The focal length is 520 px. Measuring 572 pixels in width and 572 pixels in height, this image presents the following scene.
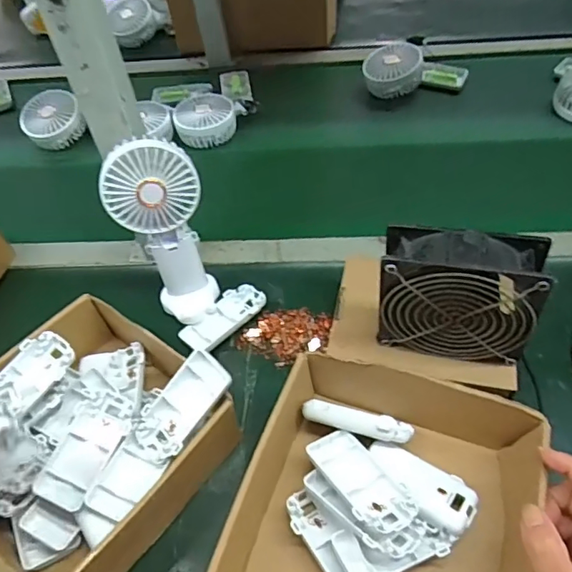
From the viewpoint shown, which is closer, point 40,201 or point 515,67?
point 515,67

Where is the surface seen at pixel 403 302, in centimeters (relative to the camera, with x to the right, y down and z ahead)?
(9.4, 1.3, 41.6)

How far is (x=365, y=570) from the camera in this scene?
0.385 metres

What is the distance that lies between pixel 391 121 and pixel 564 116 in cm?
24.5

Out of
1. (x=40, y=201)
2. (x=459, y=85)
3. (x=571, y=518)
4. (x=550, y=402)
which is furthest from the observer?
(x=40, y=201)

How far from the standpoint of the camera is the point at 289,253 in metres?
0.616

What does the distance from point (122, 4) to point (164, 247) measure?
0.649 meters

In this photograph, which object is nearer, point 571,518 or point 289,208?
point 571,518

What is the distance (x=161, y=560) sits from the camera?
1.406ft

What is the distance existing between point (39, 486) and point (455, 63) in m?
0.815

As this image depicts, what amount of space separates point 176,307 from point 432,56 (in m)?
0.604

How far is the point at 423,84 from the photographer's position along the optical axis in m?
0.819

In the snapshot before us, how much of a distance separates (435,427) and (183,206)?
312 mm

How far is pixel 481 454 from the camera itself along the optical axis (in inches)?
17.80

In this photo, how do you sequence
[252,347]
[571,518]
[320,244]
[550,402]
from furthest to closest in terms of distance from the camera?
[320,244], [252,347], [550,402], [571,518]

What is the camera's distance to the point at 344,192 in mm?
787

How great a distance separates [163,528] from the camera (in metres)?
0.437

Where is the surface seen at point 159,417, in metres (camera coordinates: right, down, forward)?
(-0.110, 0.114, 0.452)

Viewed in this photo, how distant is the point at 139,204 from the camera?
19.04 inches

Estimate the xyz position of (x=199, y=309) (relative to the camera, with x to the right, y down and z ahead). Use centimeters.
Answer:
(-9.2, 2.6, 56.1)

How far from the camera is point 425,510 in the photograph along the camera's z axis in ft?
1.341

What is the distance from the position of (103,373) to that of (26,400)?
0.271ft

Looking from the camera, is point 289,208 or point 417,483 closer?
point 417,483
